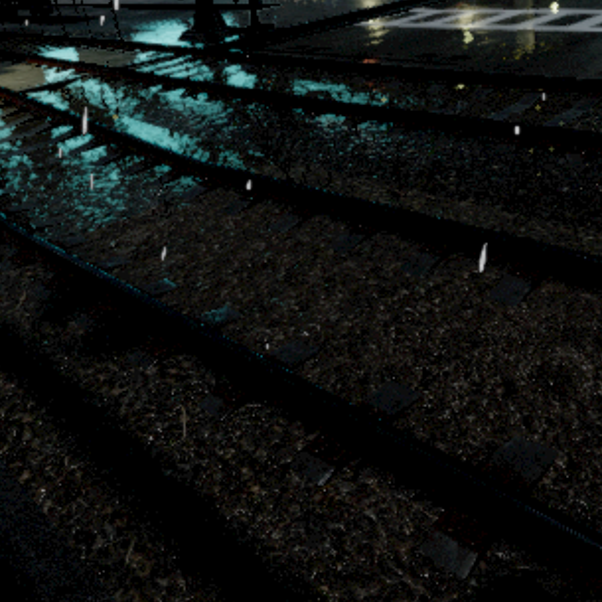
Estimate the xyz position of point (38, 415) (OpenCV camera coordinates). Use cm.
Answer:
(-163, 69, 424)

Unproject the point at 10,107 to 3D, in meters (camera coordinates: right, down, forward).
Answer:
(-5.49, -3.74, 12.24)

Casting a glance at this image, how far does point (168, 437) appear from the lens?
3752 millimetres

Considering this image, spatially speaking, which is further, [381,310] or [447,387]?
[381,310]

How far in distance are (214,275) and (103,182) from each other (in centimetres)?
332

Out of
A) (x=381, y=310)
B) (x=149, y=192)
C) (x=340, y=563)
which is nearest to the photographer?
(x=340, y=563)

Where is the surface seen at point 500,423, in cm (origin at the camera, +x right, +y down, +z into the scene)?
(106, 63, 335)

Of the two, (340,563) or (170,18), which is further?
(170,18)

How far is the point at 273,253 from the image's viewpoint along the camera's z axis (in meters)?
5.53

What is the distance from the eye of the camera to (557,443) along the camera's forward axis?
316 cm

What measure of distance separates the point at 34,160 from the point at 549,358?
7.83 m

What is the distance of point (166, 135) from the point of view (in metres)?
9.61

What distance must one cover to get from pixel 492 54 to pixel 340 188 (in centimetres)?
730

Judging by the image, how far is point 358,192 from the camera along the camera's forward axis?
6.54 metres

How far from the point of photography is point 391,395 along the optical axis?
3.65 meters

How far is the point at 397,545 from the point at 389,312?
1881mm

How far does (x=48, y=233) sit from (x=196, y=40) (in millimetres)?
11113

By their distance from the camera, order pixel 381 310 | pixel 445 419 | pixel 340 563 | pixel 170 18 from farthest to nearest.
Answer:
pixel 170 18
pixel 381 310
pixel 445 419
pixel 340 563

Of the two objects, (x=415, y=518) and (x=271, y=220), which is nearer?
(x=415, y=518)

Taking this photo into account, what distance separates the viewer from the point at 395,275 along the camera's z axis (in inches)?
191

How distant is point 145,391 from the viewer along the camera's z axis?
412 cm

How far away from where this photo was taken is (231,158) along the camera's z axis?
26.8 ft

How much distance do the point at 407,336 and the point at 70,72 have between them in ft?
43.9
